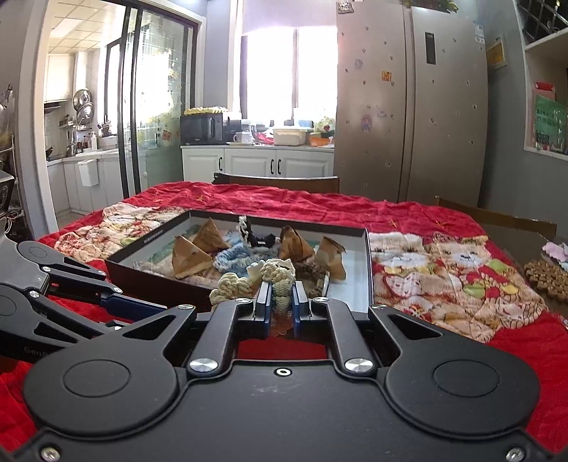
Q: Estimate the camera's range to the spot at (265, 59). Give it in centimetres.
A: 215.9 cm
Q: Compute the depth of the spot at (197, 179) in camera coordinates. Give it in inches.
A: 87.9 in
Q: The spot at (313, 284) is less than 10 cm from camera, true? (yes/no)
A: No
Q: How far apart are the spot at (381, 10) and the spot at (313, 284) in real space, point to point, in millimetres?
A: 1578 mm
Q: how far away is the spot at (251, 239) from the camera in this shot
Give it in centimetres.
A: 35.0 cm
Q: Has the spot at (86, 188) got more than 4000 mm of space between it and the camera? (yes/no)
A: No
